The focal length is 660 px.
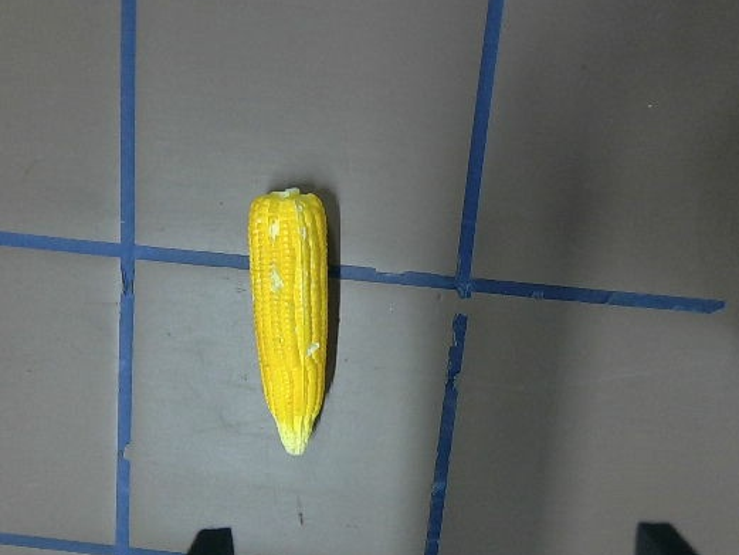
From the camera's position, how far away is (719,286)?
45.4 centimetres

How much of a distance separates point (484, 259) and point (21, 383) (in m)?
0.350

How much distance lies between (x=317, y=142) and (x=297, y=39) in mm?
67

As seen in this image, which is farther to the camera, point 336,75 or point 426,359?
point 426,359

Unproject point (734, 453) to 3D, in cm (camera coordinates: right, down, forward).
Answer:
(26.7, 12.9, 47.3)

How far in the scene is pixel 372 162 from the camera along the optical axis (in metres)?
0.450

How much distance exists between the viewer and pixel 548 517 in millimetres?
488

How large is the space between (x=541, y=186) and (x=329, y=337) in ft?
0.591

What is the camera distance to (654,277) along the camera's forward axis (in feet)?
1.493

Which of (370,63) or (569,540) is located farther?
(569,540)

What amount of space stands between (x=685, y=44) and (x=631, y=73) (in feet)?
0.124

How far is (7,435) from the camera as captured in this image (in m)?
0.494

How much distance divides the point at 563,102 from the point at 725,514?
32.7 centimetres

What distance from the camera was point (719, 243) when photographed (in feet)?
1.475

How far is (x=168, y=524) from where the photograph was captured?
0.501m

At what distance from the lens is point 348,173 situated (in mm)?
452

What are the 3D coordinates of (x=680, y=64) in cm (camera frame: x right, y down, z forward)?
(20.2, -13.9, 43.1)

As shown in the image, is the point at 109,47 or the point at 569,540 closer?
the point at 109,47

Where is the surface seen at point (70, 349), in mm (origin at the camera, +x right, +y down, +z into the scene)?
(-218, 53, 481)

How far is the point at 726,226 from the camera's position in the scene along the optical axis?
1.467ft

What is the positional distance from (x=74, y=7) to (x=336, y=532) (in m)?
0.413
